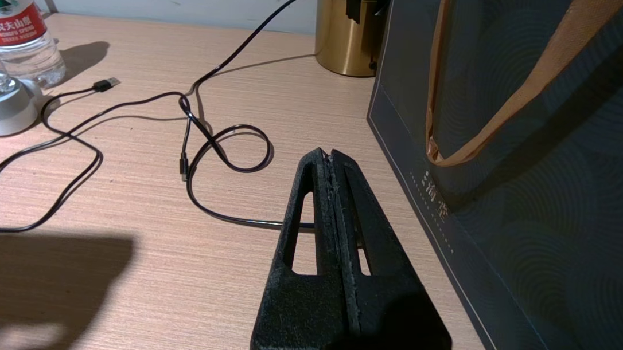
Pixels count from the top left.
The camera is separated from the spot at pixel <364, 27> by 46.3 cm.
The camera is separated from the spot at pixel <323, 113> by 45.4 cm.
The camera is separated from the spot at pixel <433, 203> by 31.9 cm.
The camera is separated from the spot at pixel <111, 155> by 38.0 cm.
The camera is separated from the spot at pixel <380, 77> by 38.9 cm.
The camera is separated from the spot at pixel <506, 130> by 22.0 cm.
